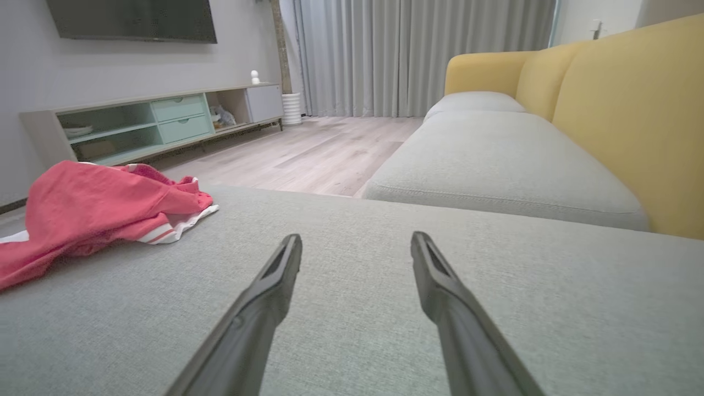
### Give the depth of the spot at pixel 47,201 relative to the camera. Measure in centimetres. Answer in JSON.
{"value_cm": 31.8}

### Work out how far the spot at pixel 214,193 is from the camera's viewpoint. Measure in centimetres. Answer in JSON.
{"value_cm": 51.6}

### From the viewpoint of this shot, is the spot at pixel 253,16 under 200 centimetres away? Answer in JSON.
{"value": false}

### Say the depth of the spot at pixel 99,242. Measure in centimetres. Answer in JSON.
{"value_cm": 32.8}

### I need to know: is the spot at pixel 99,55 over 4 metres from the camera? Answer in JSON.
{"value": false}

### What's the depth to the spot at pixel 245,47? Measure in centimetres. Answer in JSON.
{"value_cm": 280.3}

